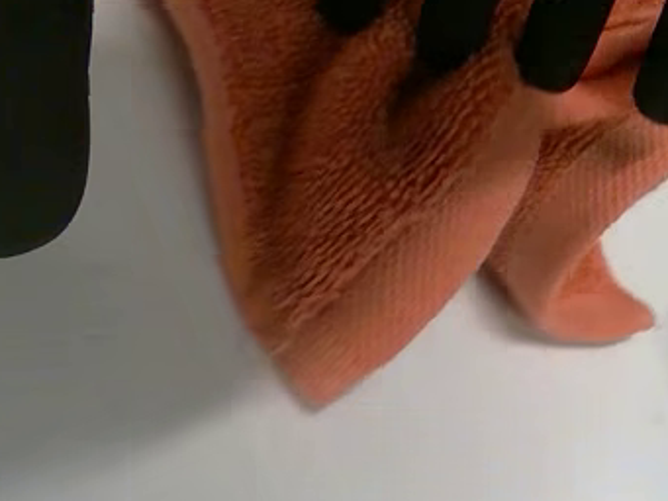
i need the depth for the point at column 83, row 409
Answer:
The point at column 83, row 409 sits 0.121 meters from the camera.
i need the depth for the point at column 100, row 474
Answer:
The point at column 100, row 474 sits 0.120 meters from the camera.
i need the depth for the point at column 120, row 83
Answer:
The point at column 120, row 83 sits 0.147 meters from the camera.
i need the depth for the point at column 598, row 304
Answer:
The point at column 598, row 304 sits 0.210 meters from the camera.
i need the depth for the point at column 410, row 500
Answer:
The point at column 410, row 500 sits 0.151 meters from the camera.
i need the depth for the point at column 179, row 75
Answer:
The point at column 179, row 75 sits 0.155 meters from the camera.
